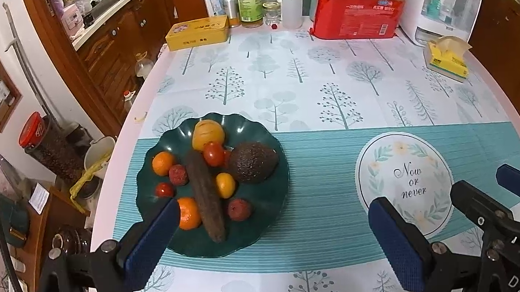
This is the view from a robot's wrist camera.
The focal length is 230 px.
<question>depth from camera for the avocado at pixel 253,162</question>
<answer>0.292 metres</answer>
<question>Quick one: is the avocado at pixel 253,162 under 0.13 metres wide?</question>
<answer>yes</answer>
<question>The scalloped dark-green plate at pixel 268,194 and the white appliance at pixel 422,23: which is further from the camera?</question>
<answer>the white appliance</answer>
